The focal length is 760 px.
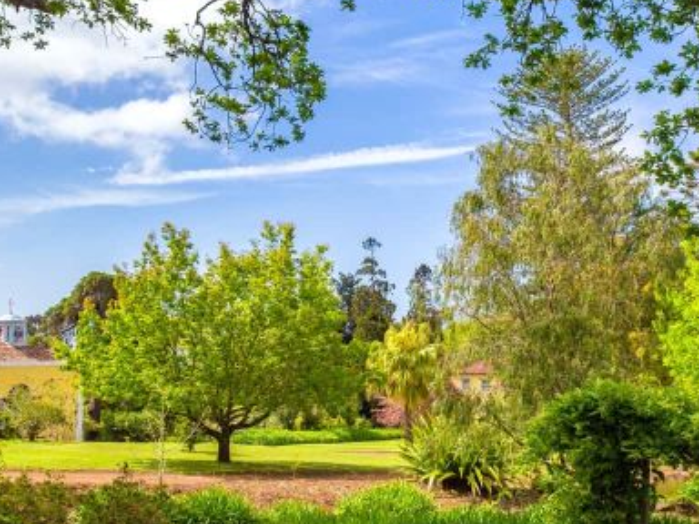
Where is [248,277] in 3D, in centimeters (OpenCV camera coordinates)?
(-273, 40, 2026)

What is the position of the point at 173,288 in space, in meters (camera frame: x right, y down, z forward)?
(-4.63, 0.68, 19.85)

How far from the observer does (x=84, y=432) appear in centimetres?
2855

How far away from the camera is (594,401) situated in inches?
326

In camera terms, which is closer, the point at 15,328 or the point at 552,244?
the point at 552,244

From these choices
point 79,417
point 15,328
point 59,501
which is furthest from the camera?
point 15,328

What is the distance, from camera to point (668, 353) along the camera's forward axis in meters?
14.6

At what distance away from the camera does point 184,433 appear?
24071 mm

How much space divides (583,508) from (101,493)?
5394mm

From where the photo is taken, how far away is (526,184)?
48.4ft

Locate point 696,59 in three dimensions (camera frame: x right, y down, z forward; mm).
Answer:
(3495, -2053, 7617)

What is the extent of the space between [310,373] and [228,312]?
2.67 metres

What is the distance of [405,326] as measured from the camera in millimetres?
28034

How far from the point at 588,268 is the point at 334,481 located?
7.53 metres

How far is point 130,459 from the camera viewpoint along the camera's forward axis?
20.0 metres

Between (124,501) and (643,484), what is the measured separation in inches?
220

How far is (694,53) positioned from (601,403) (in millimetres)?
3727

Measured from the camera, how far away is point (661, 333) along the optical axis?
53.3 ft

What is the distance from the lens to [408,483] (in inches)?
570

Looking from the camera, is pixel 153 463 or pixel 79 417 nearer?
pixel 153 463

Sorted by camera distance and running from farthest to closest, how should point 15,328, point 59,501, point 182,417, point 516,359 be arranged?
point 15,328 → point 182,417 → point 516,359 → point 59,501

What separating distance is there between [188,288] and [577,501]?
526 inches

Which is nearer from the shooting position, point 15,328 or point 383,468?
point 383,468
